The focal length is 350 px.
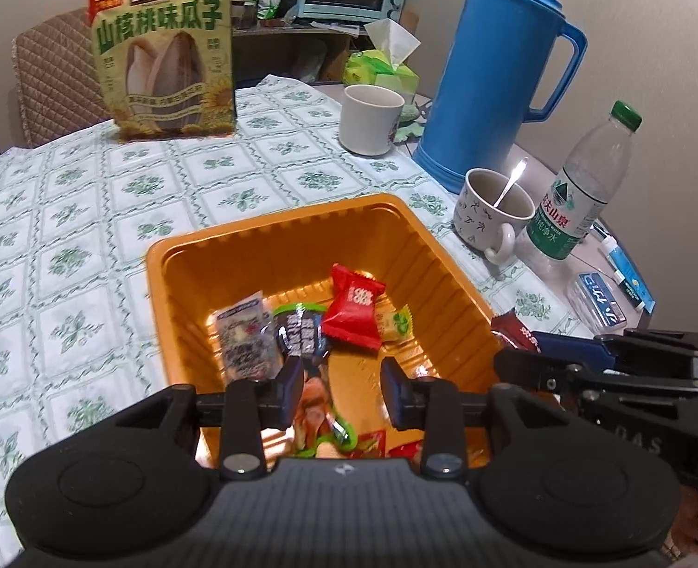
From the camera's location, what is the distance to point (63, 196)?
0.315 meters

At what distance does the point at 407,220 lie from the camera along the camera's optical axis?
28.4cm

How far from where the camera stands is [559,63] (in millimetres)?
676

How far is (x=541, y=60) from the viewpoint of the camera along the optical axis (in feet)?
1.001

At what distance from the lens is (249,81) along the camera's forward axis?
3.852 feet

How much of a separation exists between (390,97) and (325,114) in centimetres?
13.3

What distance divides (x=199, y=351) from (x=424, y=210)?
296 mm

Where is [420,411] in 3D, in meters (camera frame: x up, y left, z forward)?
(-0.038, -0.021, 0.096)

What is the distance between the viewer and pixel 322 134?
0.483 meters

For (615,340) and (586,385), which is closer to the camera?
(586,385)

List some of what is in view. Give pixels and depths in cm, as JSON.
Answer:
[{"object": "sunflower seed bag", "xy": [165, 65], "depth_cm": 32.9}, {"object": "bright red candy", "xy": [353, 311], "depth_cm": 25.9}, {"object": "blurred snack packet", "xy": [313, 404], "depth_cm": 21.2}, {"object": "grey-white packet", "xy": [246, 334], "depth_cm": 23.2}, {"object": "flowered tablecloth", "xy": [74, 218], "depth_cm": 29.8}, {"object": "orange plastic tray", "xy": [278, 246], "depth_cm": 26.3}]

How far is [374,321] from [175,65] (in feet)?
1.290

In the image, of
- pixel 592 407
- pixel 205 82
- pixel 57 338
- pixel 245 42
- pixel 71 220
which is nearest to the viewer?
pixel 592 407

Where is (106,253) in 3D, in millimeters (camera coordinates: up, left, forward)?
(29, 238, 279)

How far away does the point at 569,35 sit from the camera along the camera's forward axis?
274 mm

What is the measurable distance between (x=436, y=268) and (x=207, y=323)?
7.28 inches

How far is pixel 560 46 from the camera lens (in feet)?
2.127

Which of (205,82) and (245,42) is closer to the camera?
(205,82)
